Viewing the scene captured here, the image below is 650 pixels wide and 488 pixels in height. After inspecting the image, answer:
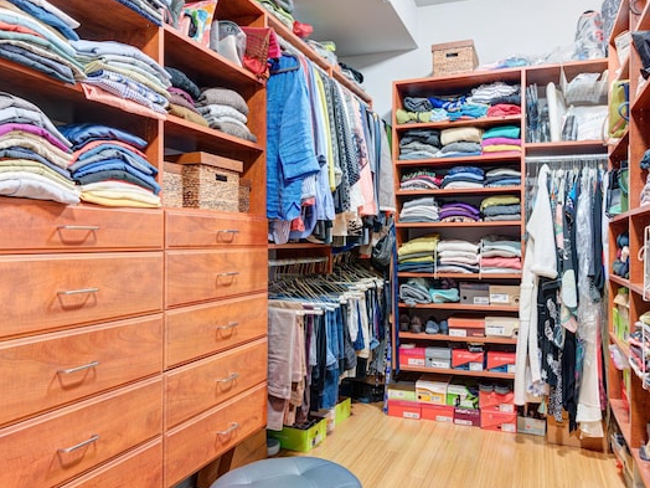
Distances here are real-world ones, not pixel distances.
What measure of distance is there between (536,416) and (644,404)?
108 centimetres

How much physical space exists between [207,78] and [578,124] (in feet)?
7.43

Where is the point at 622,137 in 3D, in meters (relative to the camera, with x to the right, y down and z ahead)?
(1.41, -0.51, 2.42)

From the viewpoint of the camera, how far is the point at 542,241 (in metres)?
2.90

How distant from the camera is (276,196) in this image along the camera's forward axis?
7.36 feet

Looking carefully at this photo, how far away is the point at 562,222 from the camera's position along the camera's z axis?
2.88 meters

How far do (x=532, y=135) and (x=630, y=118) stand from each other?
118 cm

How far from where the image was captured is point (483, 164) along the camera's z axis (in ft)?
11.5

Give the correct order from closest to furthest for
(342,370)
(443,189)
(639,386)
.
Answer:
(639,386), (342,370), (443,189)

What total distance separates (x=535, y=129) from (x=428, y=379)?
5.94 ft

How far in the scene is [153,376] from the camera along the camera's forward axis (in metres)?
1.57

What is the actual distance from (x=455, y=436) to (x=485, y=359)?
54 centimetres

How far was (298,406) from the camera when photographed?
2.56 metres

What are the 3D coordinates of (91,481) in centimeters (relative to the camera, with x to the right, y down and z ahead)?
(-61, 62, 135)

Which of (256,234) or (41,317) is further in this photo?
(256,234)

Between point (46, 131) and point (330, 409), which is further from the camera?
point (330, 409)

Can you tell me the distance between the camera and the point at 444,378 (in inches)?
141

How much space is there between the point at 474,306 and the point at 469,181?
0.82 m

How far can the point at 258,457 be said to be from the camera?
8.09ft

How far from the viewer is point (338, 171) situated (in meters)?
2.42

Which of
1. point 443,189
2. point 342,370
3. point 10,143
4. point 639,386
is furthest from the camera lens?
point 443,189

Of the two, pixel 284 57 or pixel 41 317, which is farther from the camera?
pixel 284 57

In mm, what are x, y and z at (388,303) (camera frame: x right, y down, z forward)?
(446, 415, 3563)
